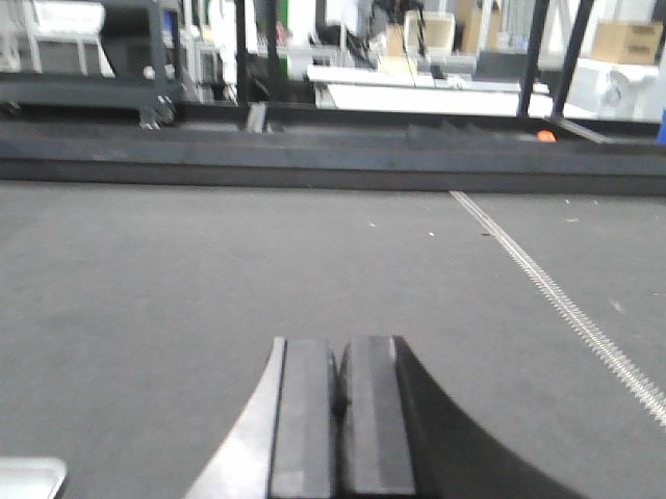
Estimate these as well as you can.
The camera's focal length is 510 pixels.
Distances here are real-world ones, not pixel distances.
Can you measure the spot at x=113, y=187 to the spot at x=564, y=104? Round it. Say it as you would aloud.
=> fifty-seven inches
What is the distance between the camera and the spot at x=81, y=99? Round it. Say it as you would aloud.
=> sixty inches
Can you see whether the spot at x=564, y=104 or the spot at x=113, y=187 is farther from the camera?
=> the spot at x=564, y=104
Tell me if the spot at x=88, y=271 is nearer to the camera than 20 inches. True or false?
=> false
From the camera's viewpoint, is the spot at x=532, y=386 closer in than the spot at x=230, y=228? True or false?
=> true
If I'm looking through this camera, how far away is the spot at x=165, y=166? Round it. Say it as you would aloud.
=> thirty-seven inches
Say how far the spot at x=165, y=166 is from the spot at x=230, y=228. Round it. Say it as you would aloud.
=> nine inches
